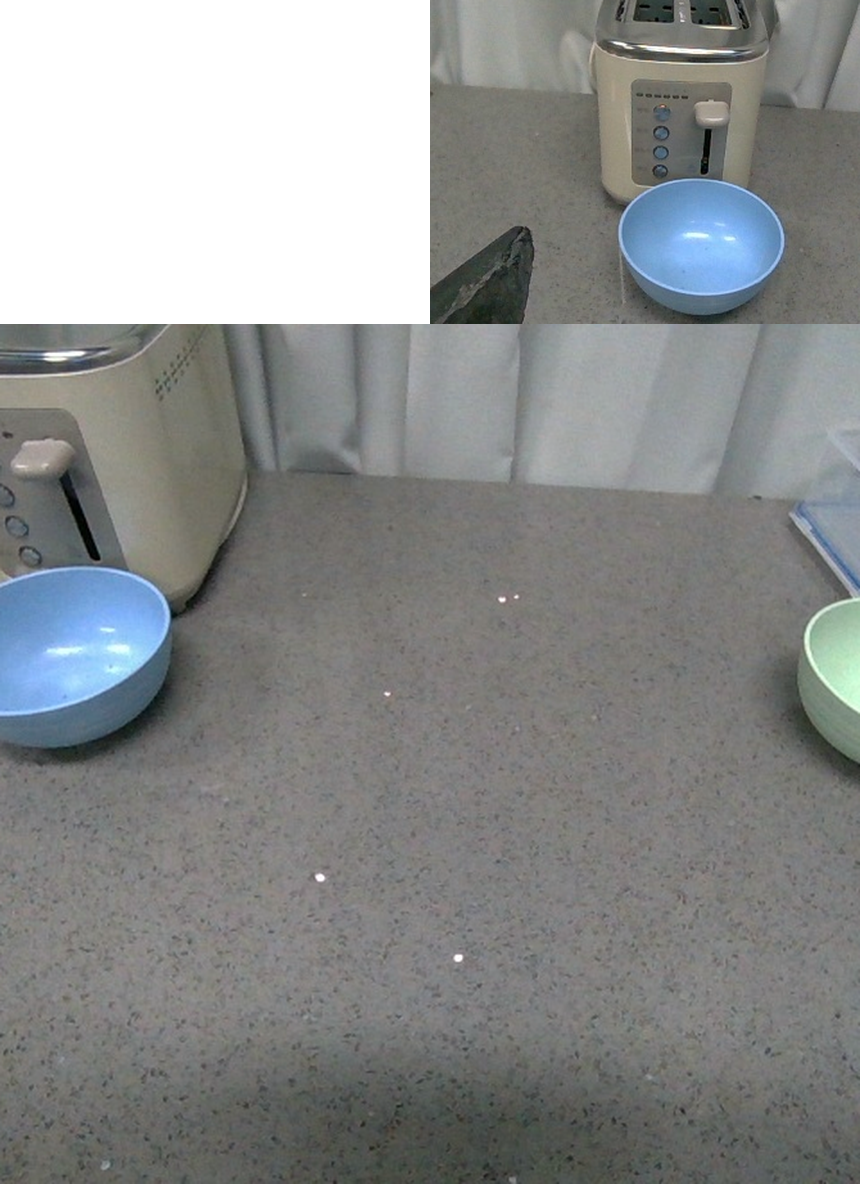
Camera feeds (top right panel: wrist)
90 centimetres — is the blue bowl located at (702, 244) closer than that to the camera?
Yes
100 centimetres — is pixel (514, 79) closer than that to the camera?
Yes
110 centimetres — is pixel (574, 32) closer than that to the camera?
Yes
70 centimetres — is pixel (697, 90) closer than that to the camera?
Yes
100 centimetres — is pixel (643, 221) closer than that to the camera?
Yes
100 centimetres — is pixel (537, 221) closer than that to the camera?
Yes
